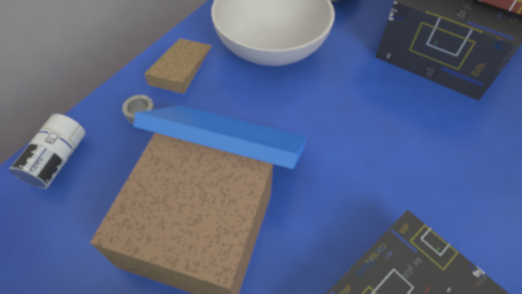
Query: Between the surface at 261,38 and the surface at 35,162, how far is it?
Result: roughly 275 mm
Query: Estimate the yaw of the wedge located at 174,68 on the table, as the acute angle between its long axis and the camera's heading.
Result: roughly 16 deg
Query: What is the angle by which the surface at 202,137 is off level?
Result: roughly 46 deg
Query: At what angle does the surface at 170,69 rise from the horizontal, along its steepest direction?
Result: roughly 11 deg
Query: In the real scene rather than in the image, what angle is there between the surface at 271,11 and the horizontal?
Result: roughly 42 deg
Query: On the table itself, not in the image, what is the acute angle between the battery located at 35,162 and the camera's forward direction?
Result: roughly 15 deg
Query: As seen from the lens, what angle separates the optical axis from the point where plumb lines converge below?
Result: roughly 35 deg
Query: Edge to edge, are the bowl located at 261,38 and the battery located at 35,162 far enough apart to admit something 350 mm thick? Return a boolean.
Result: false
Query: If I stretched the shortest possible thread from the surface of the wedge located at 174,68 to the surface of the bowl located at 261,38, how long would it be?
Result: roughly 24 mm
